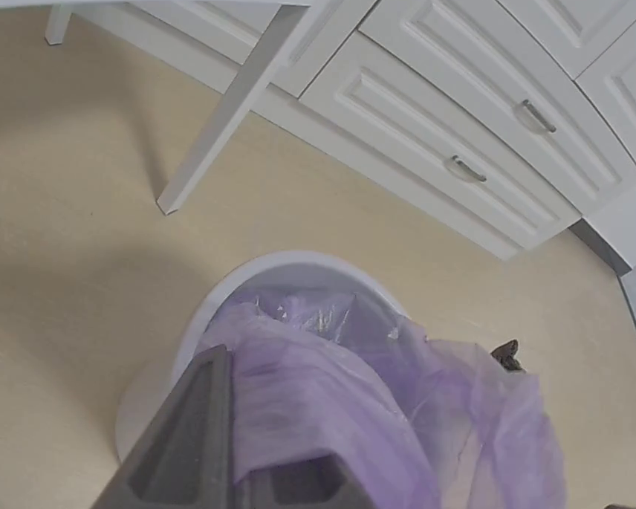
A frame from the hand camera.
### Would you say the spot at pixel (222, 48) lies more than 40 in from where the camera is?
no

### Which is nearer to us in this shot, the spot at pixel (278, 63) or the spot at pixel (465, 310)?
the spot at pixel (278, 63)

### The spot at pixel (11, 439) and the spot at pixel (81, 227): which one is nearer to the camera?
the spot at pixel (11, 439)

